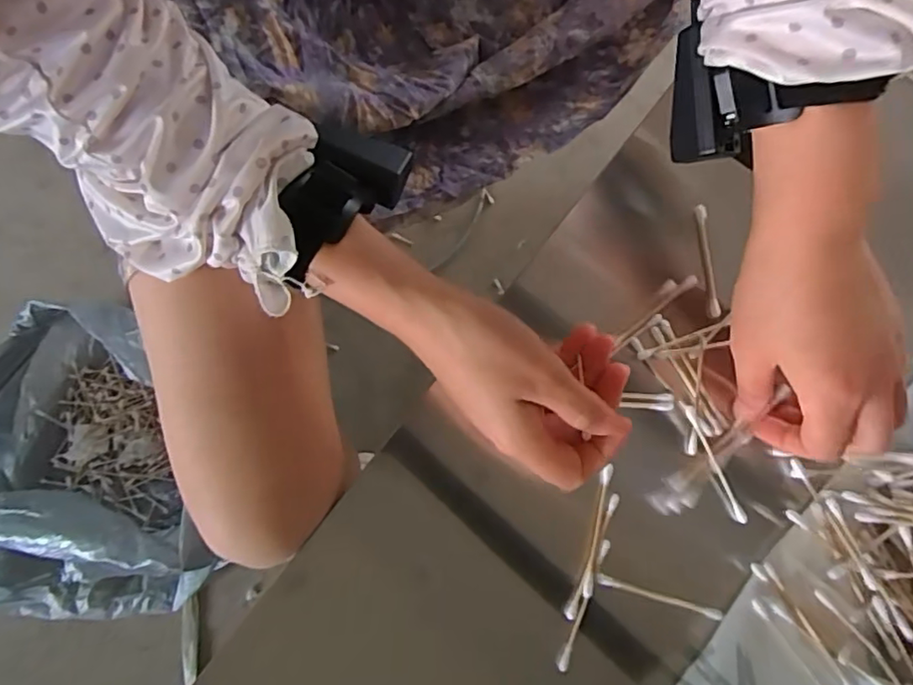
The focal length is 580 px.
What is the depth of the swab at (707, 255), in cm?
36.5
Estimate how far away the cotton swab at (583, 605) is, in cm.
32.0
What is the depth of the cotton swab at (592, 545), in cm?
32.8
